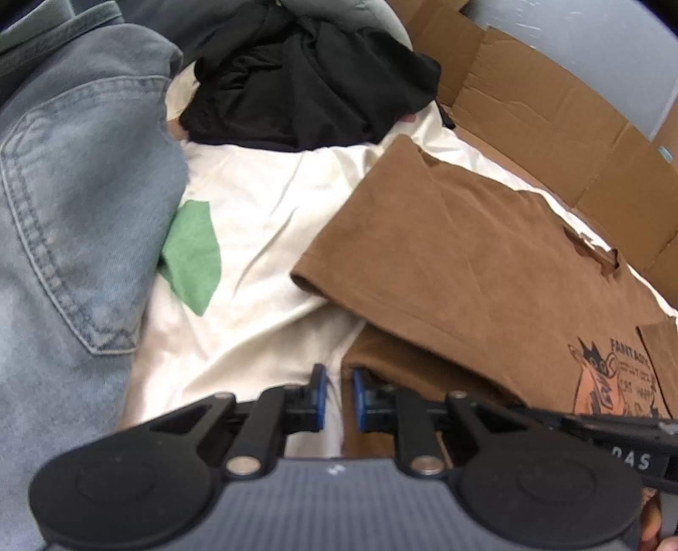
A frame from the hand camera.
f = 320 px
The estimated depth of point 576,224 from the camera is thirty-five centimetres.
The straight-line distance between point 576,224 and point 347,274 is forty centimetres.
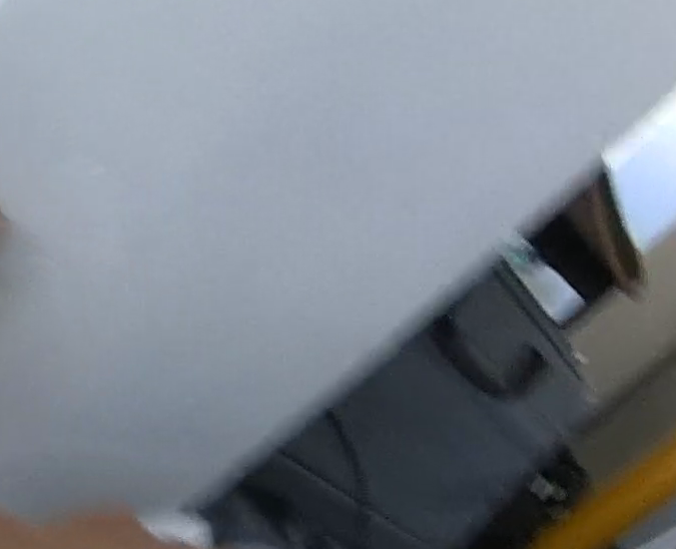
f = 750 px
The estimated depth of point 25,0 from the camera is fifteen centimetres.
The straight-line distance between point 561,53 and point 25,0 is seventeen centimetres.
